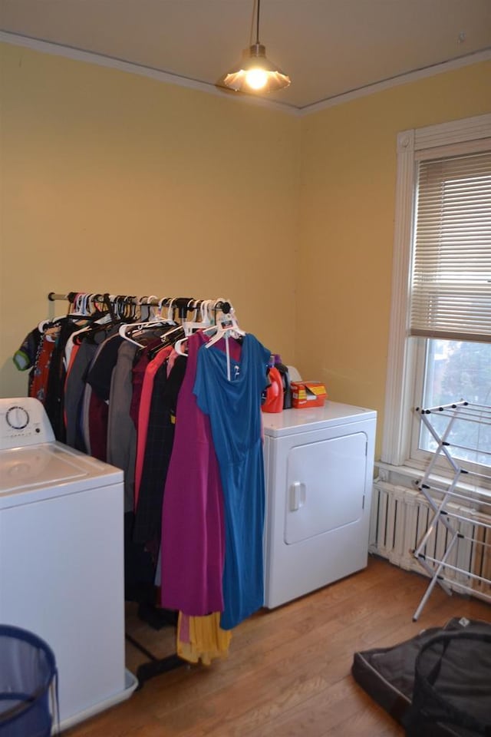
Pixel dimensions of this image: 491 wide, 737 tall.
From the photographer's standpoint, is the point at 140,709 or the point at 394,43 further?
the point at 394,43

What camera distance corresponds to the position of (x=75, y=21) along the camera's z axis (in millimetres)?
2428

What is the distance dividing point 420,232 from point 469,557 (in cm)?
171

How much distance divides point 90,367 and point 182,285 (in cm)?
112

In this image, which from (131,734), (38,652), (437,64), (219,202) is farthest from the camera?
(219,202)

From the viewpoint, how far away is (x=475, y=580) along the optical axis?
285 centimetres

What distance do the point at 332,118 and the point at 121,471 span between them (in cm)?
253

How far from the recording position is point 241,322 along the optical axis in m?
3.52

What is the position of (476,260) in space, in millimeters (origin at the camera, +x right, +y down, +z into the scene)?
(1151, -537, 2801)

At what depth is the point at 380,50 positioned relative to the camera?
2.65 m

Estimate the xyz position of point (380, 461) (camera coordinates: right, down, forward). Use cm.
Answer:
(79, 54, 327)

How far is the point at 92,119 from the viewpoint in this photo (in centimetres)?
282

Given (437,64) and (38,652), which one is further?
(437,64)

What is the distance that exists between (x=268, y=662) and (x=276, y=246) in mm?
2391

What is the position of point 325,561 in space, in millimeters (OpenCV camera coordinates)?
(414, 996, 2904)

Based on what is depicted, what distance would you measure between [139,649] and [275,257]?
2.37 metres

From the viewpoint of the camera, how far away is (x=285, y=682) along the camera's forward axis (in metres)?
2.22

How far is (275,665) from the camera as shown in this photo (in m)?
2.32

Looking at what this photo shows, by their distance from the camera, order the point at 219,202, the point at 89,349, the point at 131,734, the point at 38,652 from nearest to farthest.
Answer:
the point at 38,652 < the point at 131,734 < the point at 89,349 < the point at 219,202

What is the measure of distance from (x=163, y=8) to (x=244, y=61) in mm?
588

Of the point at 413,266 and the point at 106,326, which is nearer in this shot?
the point at 106,326

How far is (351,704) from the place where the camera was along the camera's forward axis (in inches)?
83.6

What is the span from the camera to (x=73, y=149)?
110 inches
